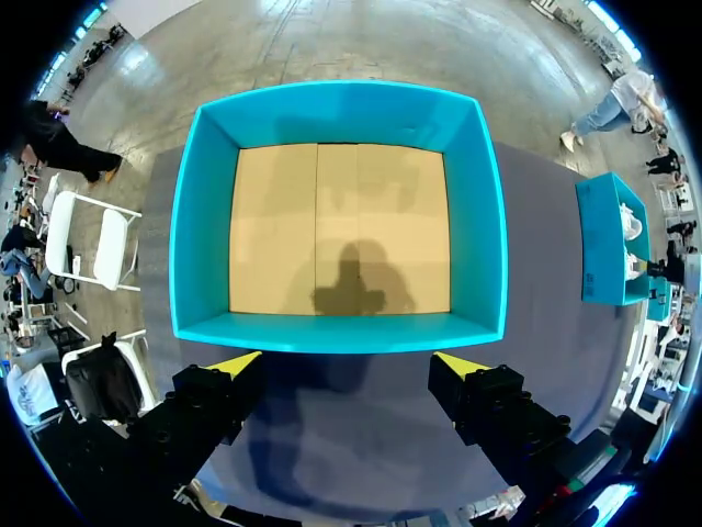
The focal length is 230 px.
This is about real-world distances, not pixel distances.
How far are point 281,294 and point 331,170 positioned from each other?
20.7 cm

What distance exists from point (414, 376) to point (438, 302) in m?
0.129

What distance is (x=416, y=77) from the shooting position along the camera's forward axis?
1110 mm

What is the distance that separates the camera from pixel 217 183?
0.290 metres

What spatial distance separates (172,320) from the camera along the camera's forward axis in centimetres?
20.4

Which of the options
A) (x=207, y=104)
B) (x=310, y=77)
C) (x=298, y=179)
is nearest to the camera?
(x=207, y=104)

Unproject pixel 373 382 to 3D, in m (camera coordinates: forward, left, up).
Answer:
(0.345, -0.039, -0.185)

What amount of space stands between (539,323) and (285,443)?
1.832ft

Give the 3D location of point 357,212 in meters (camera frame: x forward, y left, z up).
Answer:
(0.343, -0.012, 0.085)

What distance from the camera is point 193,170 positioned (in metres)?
0.225

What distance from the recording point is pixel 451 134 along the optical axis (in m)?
0.285

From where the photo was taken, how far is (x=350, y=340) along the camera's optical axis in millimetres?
221

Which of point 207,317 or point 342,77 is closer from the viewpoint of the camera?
point 207,317

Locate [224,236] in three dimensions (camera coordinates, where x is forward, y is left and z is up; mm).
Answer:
(324, 195, 50)

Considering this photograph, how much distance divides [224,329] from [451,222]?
0.352 meters

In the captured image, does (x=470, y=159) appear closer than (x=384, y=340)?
No

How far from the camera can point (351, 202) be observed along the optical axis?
34.3cm

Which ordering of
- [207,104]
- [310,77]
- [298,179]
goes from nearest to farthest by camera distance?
[207,104]
[298,179]
[310,77]

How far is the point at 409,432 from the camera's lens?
1.131ft

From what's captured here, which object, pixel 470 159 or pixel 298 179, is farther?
pixel 298 179

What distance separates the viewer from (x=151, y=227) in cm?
34.3

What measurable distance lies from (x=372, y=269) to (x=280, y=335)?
0.553 ft

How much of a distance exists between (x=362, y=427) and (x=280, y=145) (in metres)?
0.511
